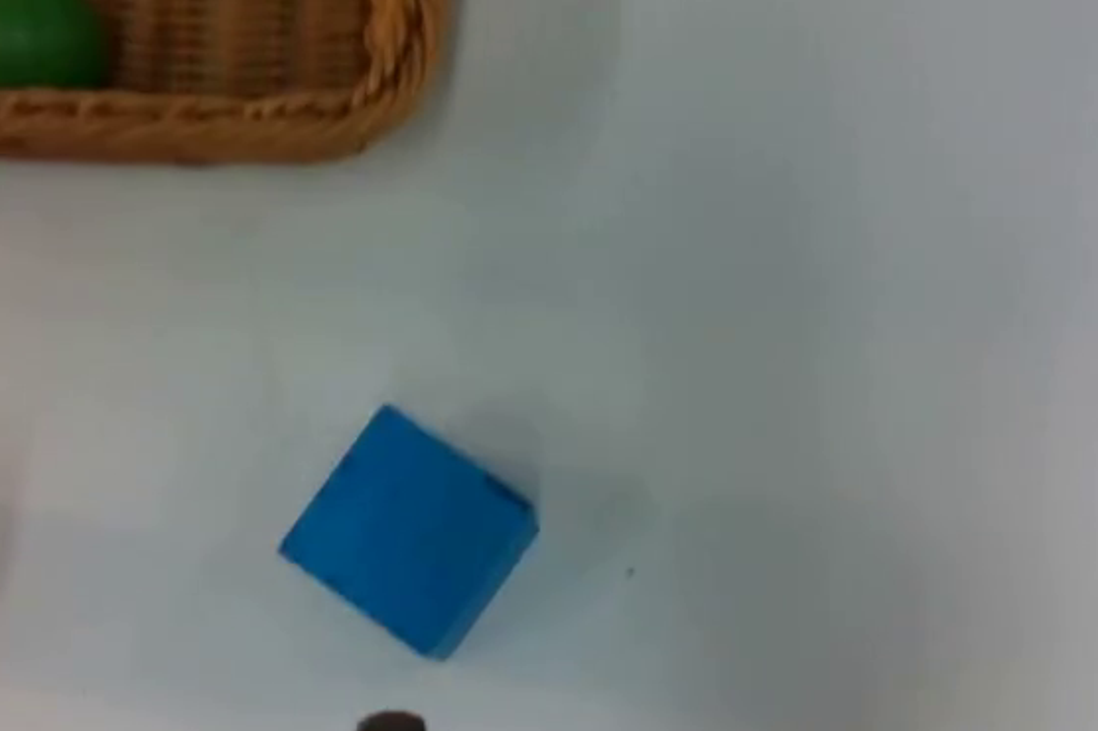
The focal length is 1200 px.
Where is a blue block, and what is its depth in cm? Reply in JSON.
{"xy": [411, 531], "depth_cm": 31.9}
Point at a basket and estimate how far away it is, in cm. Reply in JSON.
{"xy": [249, 62], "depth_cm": 38.2}
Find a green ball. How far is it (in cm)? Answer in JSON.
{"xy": [30, 32], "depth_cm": 35.4}
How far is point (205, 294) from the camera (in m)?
0.39
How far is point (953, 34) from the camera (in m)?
0.38
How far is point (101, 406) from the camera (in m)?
0.38
